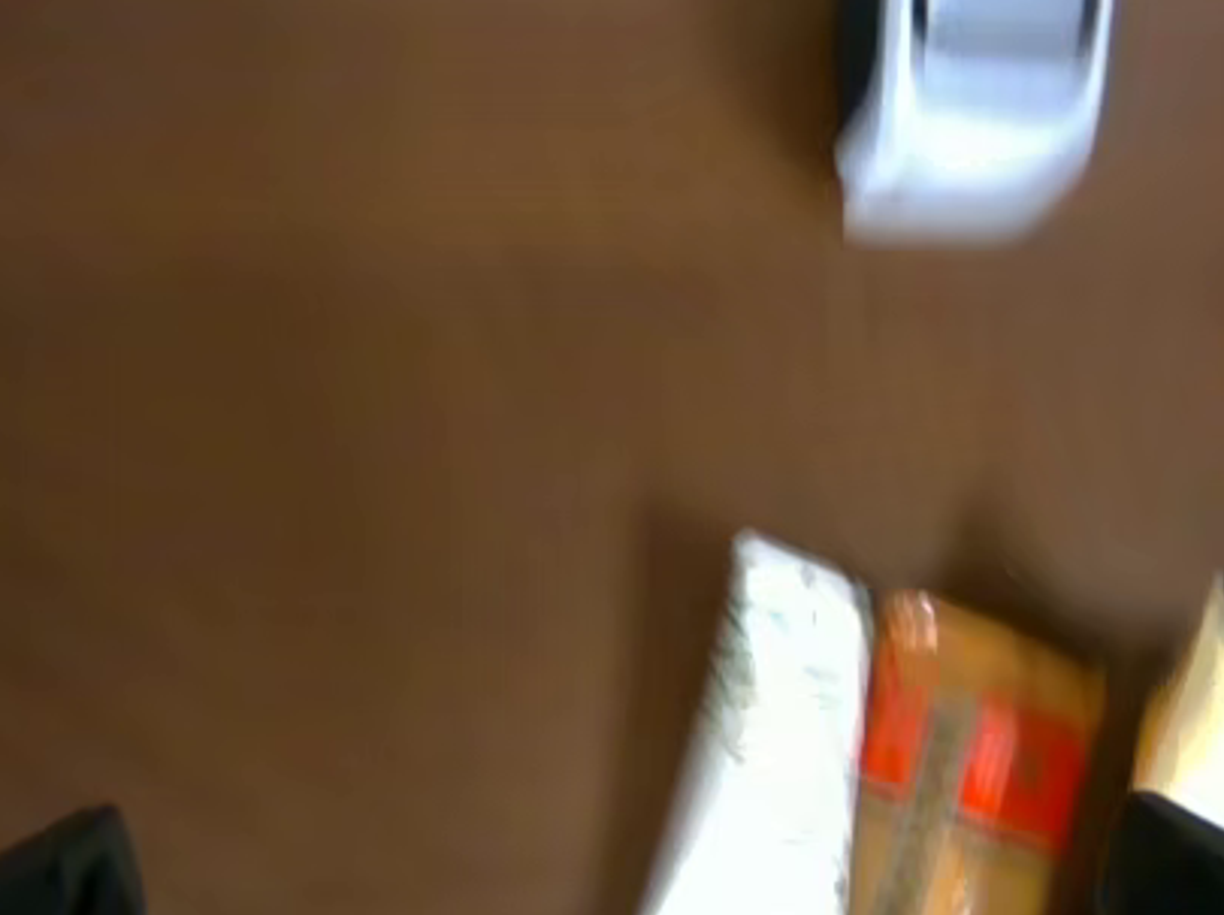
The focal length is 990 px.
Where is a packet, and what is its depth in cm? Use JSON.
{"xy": [741, 913], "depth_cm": 31.0}
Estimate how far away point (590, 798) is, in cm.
33.9
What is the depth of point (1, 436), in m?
0.31
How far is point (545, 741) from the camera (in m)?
0.34
